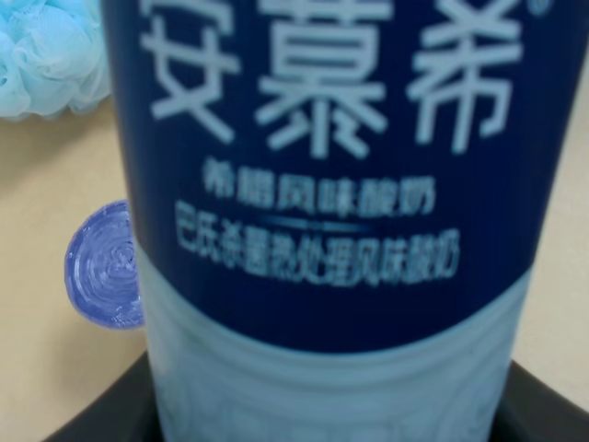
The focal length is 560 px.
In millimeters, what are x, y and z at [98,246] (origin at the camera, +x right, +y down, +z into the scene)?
(-99, 12, 282)

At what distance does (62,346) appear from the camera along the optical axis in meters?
0.38

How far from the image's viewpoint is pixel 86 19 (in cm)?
40.6

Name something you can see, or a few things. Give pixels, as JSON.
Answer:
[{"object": "bottle", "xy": [322, 184]}]

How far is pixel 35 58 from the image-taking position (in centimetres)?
38.7

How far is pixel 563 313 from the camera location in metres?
0.36

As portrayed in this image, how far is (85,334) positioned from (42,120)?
170 mm

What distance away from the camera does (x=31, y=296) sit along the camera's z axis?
396 millimetres

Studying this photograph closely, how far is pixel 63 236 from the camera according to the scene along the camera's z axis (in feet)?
1.33

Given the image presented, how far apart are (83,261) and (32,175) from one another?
0.18 metres

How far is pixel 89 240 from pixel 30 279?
147 mm

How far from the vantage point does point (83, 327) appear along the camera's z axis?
0.39 metres

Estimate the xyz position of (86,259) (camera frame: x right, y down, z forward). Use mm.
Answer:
(-104, 18, 277)

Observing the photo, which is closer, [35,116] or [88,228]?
[88,228]

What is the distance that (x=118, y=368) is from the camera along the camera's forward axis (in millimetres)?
376

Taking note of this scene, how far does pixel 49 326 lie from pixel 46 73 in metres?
0.18

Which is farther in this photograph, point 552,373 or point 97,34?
point 97,34
